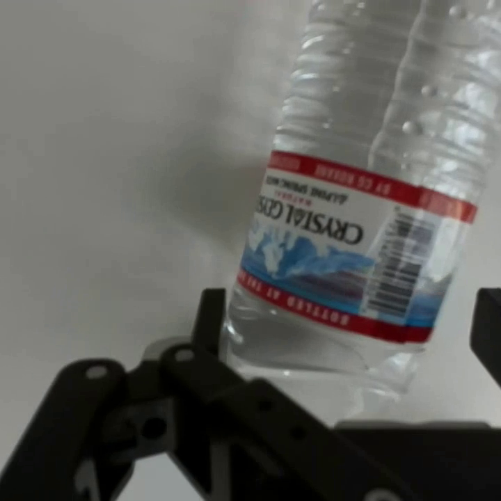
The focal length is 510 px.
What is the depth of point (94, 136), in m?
0.175
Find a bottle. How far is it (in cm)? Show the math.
Location: (374, 195)
Edge pixels: (268, 161), (472, 223)
Size in pixels = √((472 − 268)² + (223 − 161)²) = 213 px
True size ≈ 5.7 cm
Distance from the camera = focal length × true size ÷ size in pixels = 510 × 5.7 ÷ 213 = 13.6 cm
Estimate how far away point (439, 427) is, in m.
0.097
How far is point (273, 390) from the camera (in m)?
0.097
